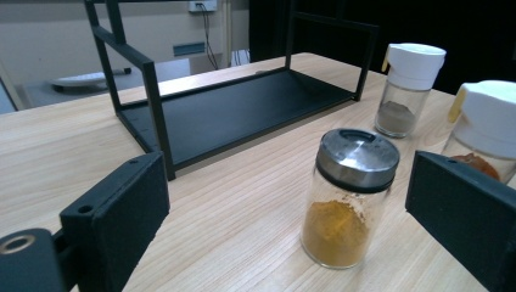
**Estimate how far from the lens the metal-lidded jar is. (Unit: inches) Digits only.**
7.8

**For my lab report, what is the width of the metal-lidded jar (inches)? Digits only.**
2.3

**How long is the metal-lidded jar, measured along its longest visible side (inches)? Digits only.**
4.9

